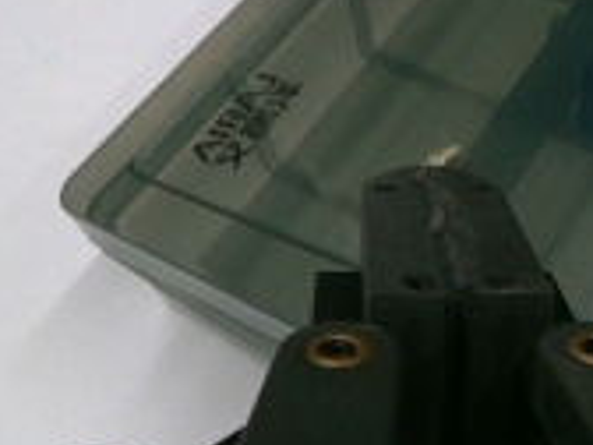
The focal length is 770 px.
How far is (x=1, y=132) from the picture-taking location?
253 millimetres

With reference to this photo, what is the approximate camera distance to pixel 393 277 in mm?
87

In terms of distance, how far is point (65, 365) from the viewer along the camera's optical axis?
0.20 m

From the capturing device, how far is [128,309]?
0.20m

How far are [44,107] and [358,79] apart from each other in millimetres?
103

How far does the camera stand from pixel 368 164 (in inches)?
8.31

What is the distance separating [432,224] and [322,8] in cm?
12.0

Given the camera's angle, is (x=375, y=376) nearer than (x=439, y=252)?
Yes

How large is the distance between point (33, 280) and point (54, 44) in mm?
94

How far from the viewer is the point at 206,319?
7.76 inches

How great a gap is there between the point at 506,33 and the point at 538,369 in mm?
174

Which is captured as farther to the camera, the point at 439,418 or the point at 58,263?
the point at 58,263

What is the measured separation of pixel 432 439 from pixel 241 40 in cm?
12.3

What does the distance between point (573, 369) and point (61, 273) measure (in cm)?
17.3

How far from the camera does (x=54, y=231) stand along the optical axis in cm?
22.6

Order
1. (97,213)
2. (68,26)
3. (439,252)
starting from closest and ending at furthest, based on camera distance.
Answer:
(439,252), (97,213), (68,26)

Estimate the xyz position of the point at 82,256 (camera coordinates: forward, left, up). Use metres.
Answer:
(0.219, 0.058, -0.009)

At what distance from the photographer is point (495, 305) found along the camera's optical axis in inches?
3.20

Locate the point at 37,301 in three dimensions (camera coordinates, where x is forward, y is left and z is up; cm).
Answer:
(21.3, 6.9, -2.1)

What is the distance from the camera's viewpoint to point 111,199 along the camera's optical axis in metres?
0.17

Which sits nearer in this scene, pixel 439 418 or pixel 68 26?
pixel 439 418

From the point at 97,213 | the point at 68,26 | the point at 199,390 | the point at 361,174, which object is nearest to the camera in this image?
the point at 97,213

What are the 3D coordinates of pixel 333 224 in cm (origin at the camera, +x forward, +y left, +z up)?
(20.3, -1.0, -0.1)
